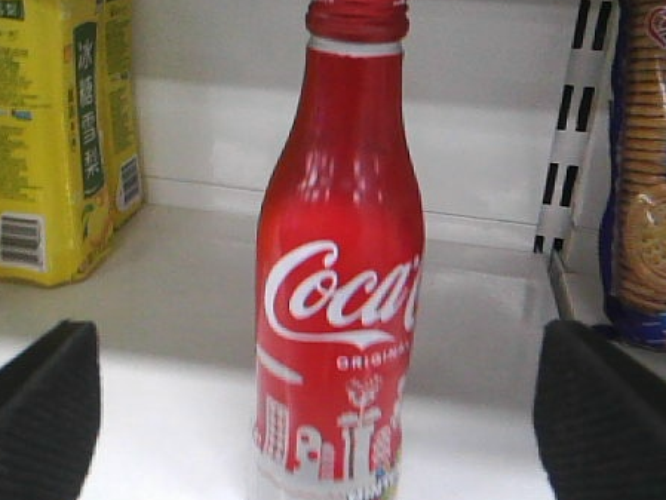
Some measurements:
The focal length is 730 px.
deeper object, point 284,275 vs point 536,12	point 536,12
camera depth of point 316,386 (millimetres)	219
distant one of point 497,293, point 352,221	point 497,293
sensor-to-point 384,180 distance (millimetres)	202
